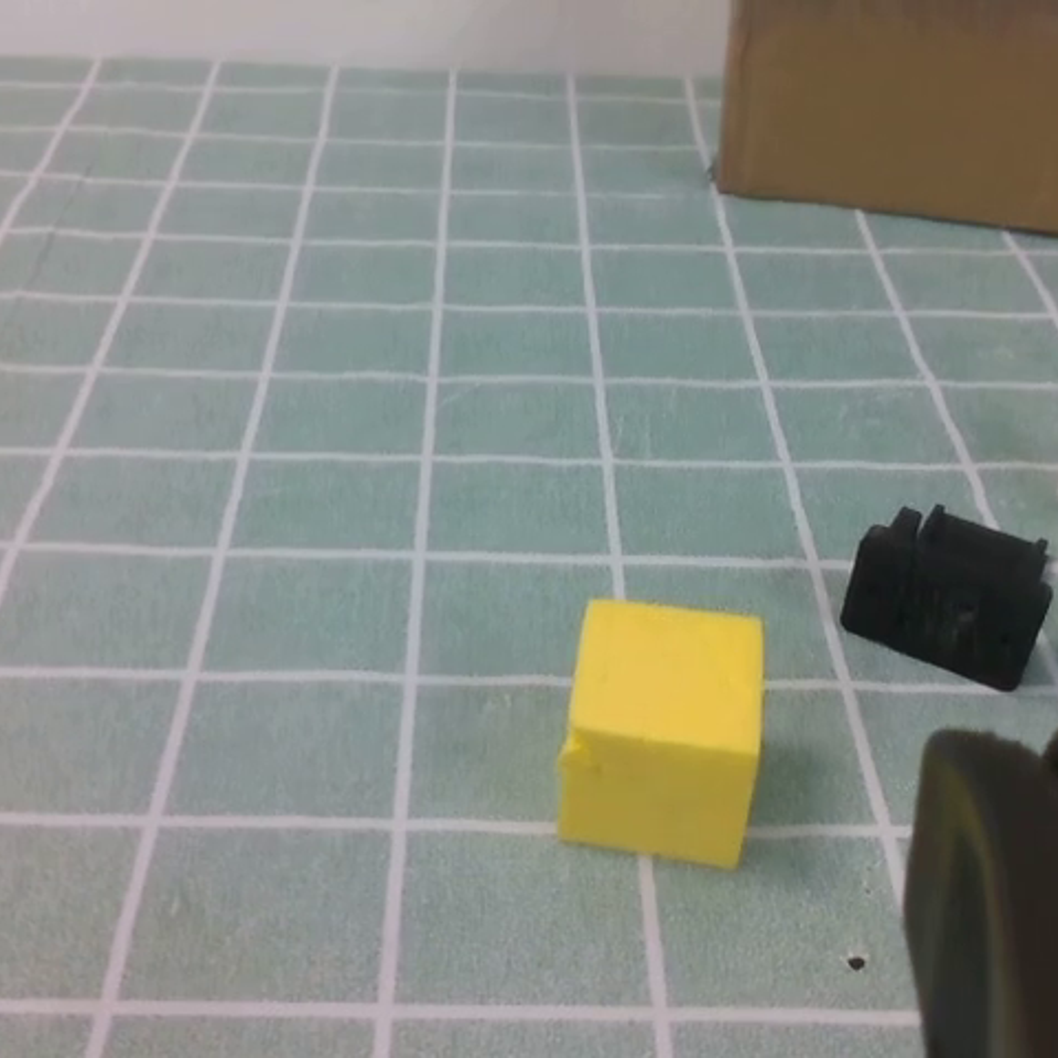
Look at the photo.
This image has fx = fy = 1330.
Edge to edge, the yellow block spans 3.4 cm.
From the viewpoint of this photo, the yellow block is 24.0 cm away.
